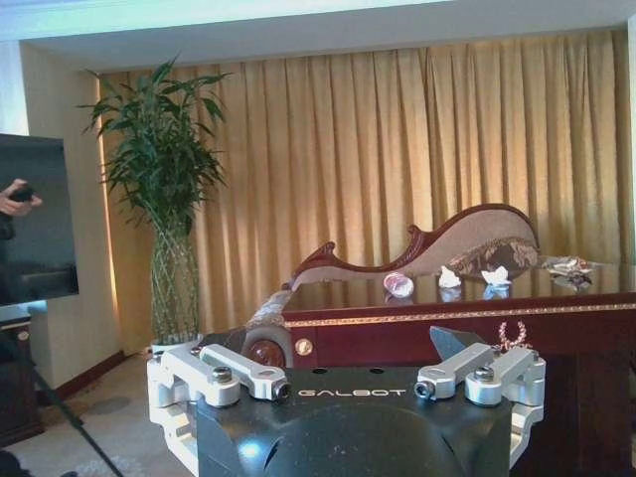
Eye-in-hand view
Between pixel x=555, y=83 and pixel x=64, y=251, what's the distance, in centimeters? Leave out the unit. 372.3
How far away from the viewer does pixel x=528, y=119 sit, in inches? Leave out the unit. 122.0
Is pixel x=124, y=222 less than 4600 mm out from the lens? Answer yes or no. Yes.
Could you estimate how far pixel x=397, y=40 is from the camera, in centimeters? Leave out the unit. 285.9
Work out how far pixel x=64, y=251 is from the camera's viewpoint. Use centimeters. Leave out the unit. 234.1
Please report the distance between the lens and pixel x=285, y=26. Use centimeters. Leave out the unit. 246.1
